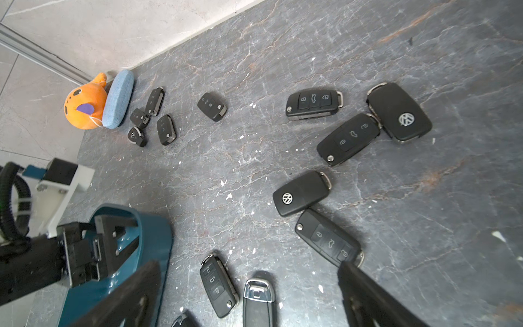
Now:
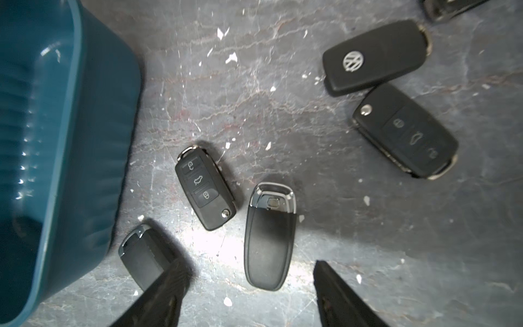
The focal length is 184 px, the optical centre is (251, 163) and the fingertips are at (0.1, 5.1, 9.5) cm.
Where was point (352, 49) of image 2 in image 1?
[285, 191]
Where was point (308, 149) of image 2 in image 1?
[277, 251]
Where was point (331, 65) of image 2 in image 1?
[277, 201]
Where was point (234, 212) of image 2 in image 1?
[234, 302]
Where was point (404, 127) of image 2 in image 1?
[322, 237]
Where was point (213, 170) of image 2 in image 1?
[221, 272]
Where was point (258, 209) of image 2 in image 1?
[248, 300]
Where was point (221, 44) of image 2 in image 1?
[223, 189]
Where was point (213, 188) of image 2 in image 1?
[221, 285]
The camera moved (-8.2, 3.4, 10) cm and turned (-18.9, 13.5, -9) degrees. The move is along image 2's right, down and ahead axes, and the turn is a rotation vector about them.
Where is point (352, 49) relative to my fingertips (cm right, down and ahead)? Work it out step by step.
Same point in image 1: (285, 191)
Lens distortion: small
Without the rotation = (285, 191) rotated by (18.9, -13.5, 9) degrees = (241, 131)
Parallax in x = 241 - 352 = -111 px
Pixels from centre = 241 - 251 = -10 px
Depth = (focal length × move right - pixels from centre × move ahead) / parallax = (184 × (-8.2) - (-10) × 10) / (-111) = (-1508.8 - (-100)) / (-111) = -1408.8 / (-111) = 12.7 cm
Right of the camera ≈ 7.0 cm
Down from the camera ≈ -7.4 cm
From the fingertips = (right, down, depth) - fingertips = (7.0, -7.4, 12.7) - (0.1, 5.1, 9.5) = (6.9, -12.5, 3.2) cm
Would closing now pinch that exact spot? no
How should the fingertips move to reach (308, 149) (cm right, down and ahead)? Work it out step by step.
Same point in image 1: (277, 251)
Lens distortion: small
Without the rotation = (277, 251) rotated by (18.9, -13.5, 9) degrees = (225, 184)
Parallax in x = 225 - 308 = -83 px
Pixels from centre = 225 - 251 = -26 px
Depth = (focal length × move right - pixels from centre × move ahead) / parallax = (184 × (-8.2) - (-26) × 10) / (-83) = (-1508.8 - (-260)) / (-83) = -1248.8 / (-83) = 15.0 cm
Right of the camera = (x - centre x) × depth / focal length = (308 - 251) × 15.0 / 184 = 4.6 cm
Down from the camera = (y - centre y) × depth / focal length = (149 - 163) × 15.0 / 184 = -1.1 cm
From the fingertips = (right, down, depth) - fingertips = (4.6, -1.1, 15.0) - (0.1, 5.1, 9.5) = (4.5, -6.2, 5.5) cm
Would closing now pinch that exact spot? no
